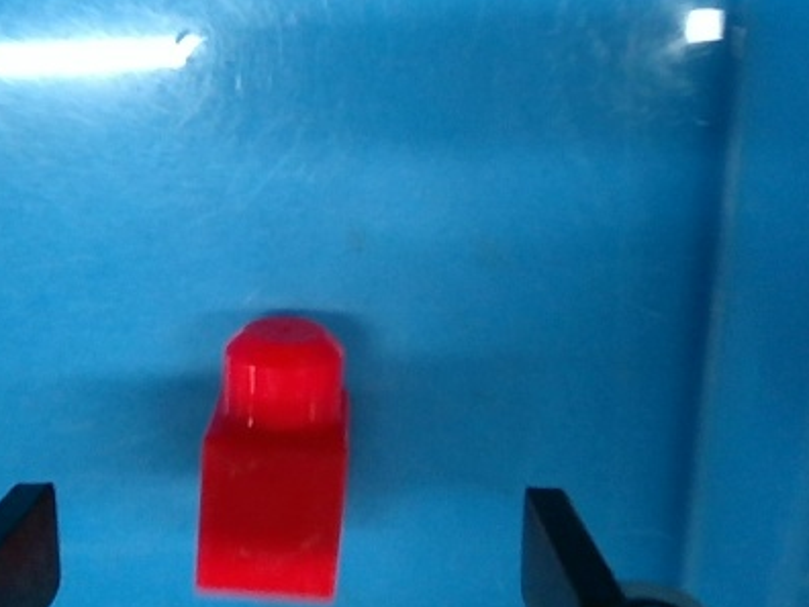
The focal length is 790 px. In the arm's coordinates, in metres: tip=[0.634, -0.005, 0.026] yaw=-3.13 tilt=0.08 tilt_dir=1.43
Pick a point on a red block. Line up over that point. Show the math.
Red block: pixel (278, 456)
Going straight down, the gripper lands at: (290, 527)
Gap right in the picture ≈ -0.003 m
Gap up in the picture ≈ 0.016 m
Picture right, in the arm's axes = (cos(yaw), sin(yaw)) = (cos(-3.13), sin(-3.13)) = (-1.000, -0.012)
Picture up, in the arm's axes = (-sin(yaw), cos(yaw)) = (0.012, -1.000)
Move = gap right * picture right + gap up * picture up = -0.003 * (-1.000, -0.012) + 0.016 * (0.012, -1.000) = (0.003, -0.016) m
Goal = tip + move = (0.634, -0.005) + (0.003, -0.016) = (0.637, -0.021) m
Length of the move = sqrt(0.003^2 + (-0.016)^2) = 0.016 m
Already lined up (within 0.02 m)? 0.016 < 0.02, so yes
